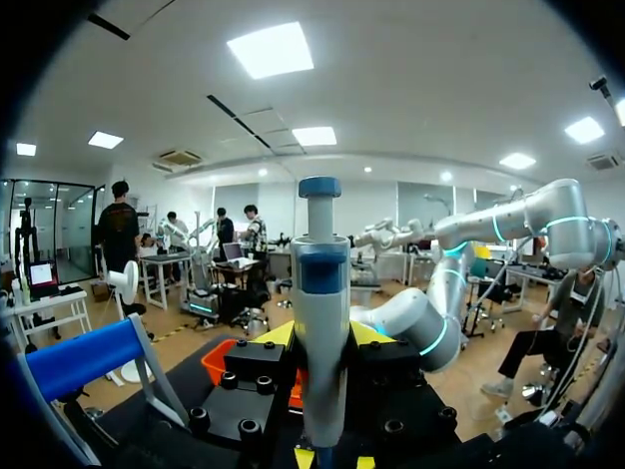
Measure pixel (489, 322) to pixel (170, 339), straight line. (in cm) About 406.6 cm
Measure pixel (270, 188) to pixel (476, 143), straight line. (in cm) About 485.2 cm
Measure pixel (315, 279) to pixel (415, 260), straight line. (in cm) About 497.3 cm
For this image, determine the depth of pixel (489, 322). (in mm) About 1994 mm
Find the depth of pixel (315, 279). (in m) About 0.086 m
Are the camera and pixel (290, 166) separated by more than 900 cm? No
